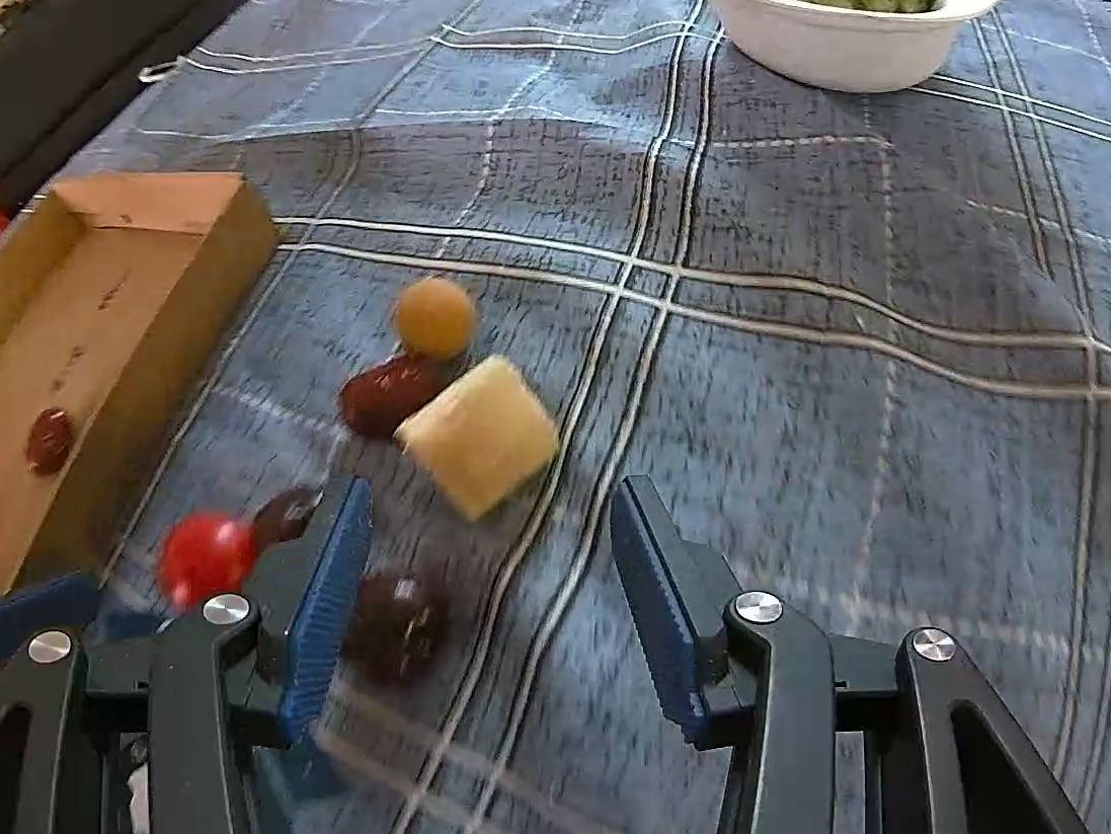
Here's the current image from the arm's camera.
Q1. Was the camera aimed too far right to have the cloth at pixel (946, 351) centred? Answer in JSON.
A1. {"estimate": "no"}

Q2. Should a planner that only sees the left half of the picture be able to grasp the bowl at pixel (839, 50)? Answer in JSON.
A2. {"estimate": "no"}

